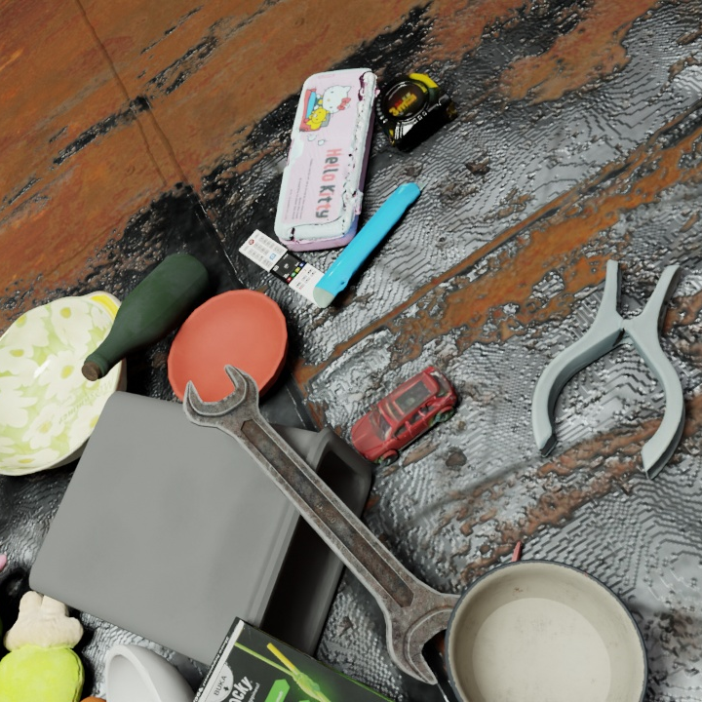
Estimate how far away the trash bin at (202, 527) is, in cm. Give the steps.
Opposite edges: (70, 480), (342, 572)
True size across the view ≈ 22.9 cm
Size in the image = √((342 − 70)² + (572 − 480)²) = 287 px
Focal length ≈ 890 px
Distance = focal length × true size ÷ size in the image = 890 × 22.9 ÷ 287 = 71.0 cm
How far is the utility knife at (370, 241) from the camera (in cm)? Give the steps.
Opposite edges: (413, 183), (315, 304)
True size across the view ≈ 14.1 cm
Size in the image = √((413 − 315)² + (304 − 183)²) = 156 px
Distance = focal length × true size ÷ size in the image = 890 × 14.1 ÷ 156 = 80.4 cm
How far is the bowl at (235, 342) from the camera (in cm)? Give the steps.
Opposite edges: (170, 347), (287, 346)
True size across the view ≈ 10.6 cm
Size in the image = √((287 − 170)² + (347 − 346)²) = 117 px
Distance = focal length × true size ÷ size in the image = 890 × 10.6 ÷ 117 = 80.6 cm
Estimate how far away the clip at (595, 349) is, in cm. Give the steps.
Opposite edges: (661, 274), (661, 468)
True size across the view ≈ 14.3 cm
Size in the image = 468 − 274 = 194 px
Distance = focal length × true size ÷ size in the image = 890 × 14.3 ÷ 194 = 65.6 cm
